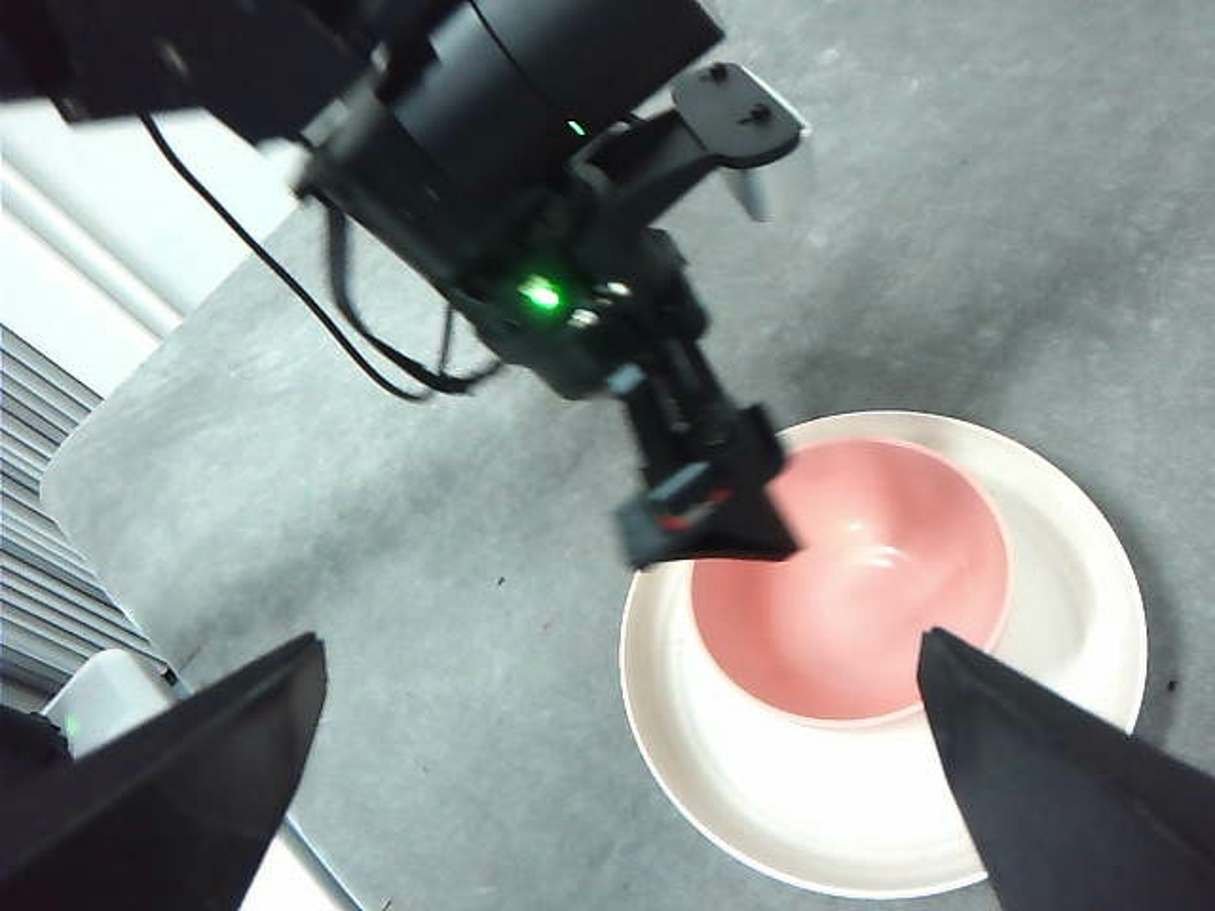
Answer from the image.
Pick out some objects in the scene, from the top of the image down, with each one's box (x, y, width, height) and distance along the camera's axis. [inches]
white plate: [619, 412, 528, 486], 12.6 in
pink bowl: [691, 438, 319, 287], 14.4 in

